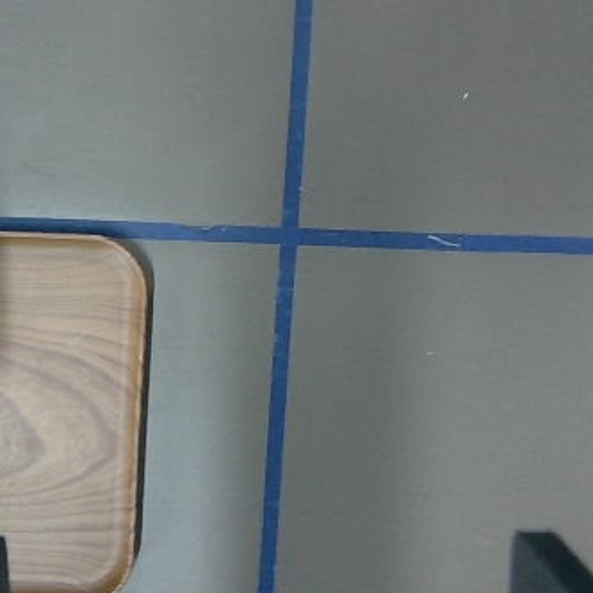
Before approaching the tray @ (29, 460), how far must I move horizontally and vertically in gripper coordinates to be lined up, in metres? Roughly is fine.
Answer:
Move the gripper 0.11m to the left and 0.10m down.
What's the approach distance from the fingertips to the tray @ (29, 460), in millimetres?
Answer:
Approximately 328mm.
